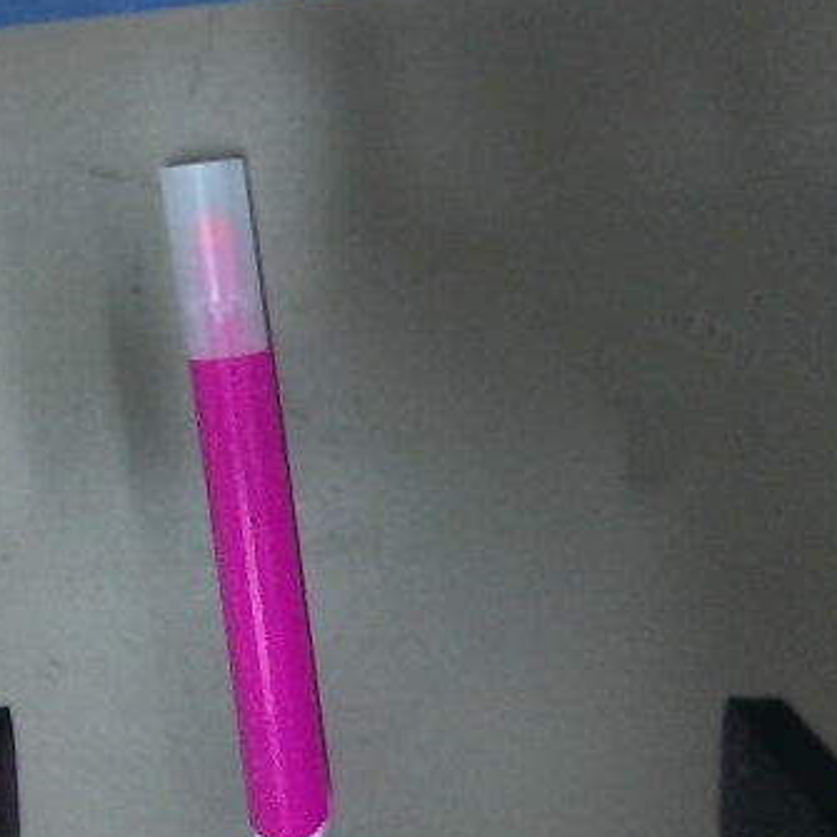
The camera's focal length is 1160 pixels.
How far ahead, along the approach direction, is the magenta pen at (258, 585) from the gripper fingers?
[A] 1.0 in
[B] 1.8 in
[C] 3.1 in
B

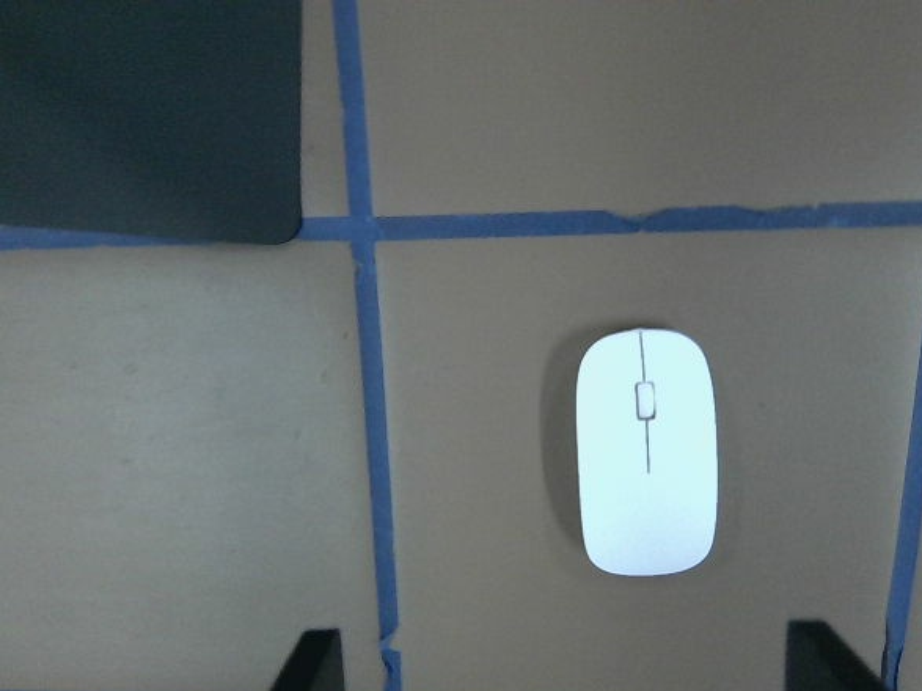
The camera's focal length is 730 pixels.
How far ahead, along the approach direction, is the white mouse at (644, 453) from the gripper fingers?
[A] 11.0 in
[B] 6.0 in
B

